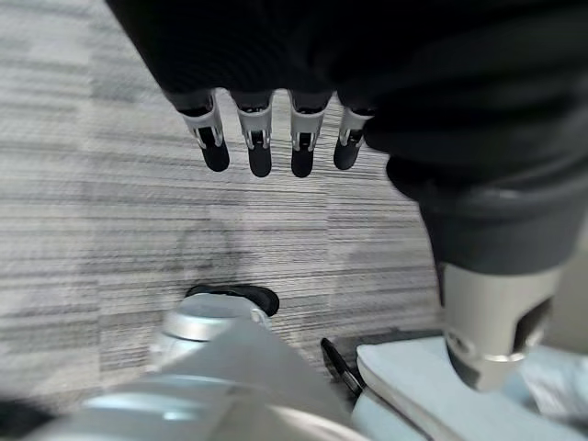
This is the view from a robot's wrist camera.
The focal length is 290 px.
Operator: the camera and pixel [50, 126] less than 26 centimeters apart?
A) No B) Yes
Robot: A
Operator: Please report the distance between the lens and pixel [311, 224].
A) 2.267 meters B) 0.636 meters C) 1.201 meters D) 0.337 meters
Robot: B
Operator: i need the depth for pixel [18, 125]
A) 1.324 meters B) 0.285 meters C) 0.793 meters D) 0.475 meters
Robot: D
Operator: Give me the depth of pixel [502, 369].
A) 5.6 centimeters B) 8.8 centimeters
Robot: B
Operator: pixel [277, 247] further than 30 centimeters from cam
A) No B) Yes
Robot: B
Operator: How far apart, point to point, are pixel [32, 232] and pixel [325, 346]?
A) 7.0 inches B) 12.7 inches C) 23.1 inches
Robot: C
